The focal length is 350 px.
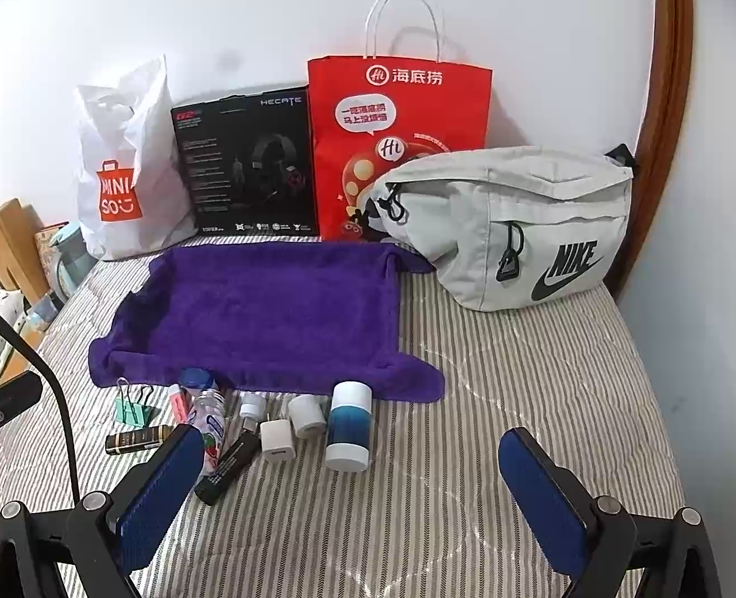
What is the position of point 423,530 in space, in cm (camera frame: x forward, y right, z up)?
(23.0, 4.7, -18.4)

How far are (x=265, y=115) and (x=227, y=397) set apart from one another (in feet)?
1.19

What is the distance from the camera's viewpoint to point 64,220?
610mm

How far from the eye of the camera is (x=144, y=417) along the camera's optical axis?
0.965 ft

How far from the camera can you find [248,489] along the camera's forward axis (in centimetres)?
25.3

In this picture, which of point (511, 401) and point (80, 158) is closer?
point (511, 401)

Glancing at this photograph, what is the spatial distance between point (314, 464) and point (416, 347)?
16.8cm

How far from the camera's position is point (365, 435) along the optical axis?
10.74 inches

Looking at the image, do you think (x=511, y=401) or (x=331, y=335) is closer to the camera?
(x=511, y=401)

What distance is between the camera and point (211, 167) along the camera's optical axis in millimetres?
461

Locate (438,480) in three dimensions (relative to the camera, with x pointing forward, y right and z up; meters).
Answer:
(0.264, 0.063, -0.155)

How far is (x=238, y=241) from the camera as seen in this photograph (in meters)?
0.54

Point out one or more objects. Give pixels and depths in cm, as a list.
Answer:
- purple towel (265, 311): 40.9 cm
- blue-white jar (349, 424): 27.5 cm

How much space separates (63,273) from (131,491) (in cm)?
70.7

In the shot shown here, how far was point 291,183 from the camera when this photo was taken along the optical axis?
48.0 centimetres

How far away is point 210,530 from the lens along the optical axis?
22.0 cm

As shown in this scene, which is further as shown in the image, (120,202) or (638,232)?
(638,232)

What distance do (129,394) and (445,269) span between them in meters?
0.41
